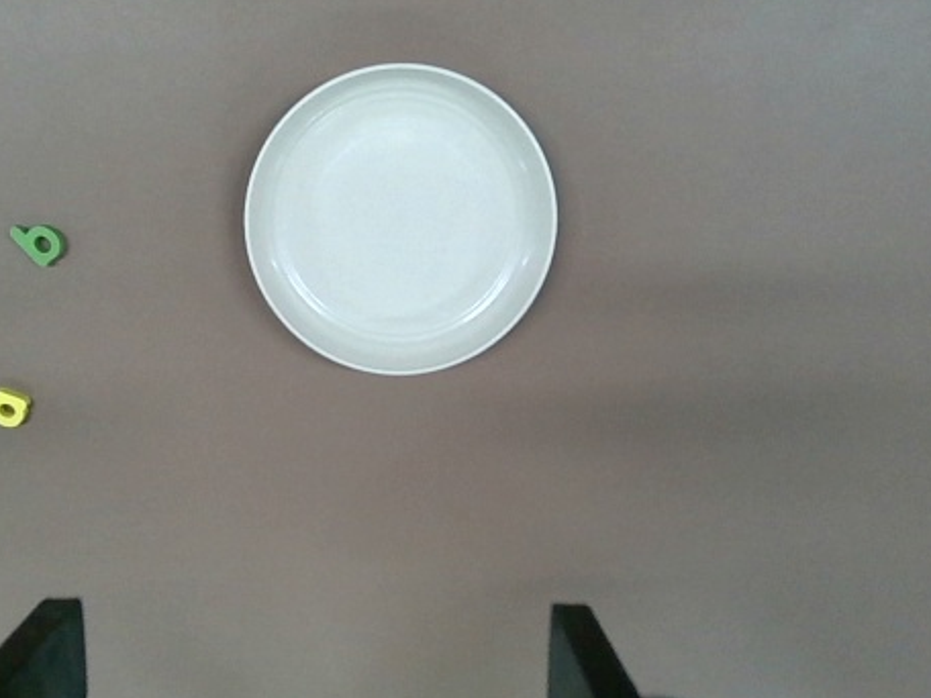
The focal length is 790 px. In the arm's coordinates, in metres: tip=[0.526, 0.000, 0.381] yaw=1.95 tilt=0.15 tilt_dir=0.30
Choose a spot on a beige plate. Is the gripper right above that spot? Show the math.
Beige plate: pixel (403, 219)
Where the gripper would land: (360, 275)
Gap right in the picture ≈ 0.029 m
Gap up in the picture ≈ 0.037 m
Picture right, in the arm's axes = (cos(yaw), sin(yaw)) = (cos(1.95), sin(1.95)) = (-0.370, 0.929)
Picture up, in the arm's axes = (-sin(yaw), cos(yaw)) = (-0.929, -0.370)
Move = gap right × picture right + gap up × picture up = 0.029 × (-0.370, 0.929) + 0.037 × (-0.929, -0.370) = (-0.045, 0.013) m
Goal = tip + move = (0.526, 0.000) + (-0.045, 0.013) = (0.481, 0.013) m
Length of the move = √((-0.045)² + 0.013²) = 0.047 m
Lined up (within 0.02 m)? 0.047 ≥ 0.02, so no
